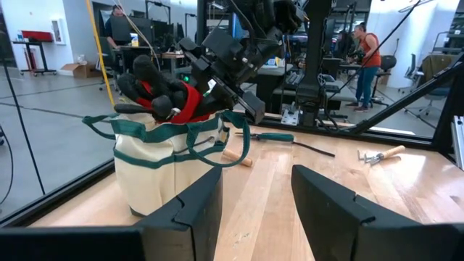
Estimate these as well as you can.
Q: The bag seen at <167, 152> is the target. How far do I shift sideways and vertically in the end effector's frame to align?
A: Move the gripper 101 millimetres left and 78 millimetres down.
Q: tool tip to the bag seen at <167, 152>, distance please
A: The bag seen at <167, 152> is 231 millimetres away.
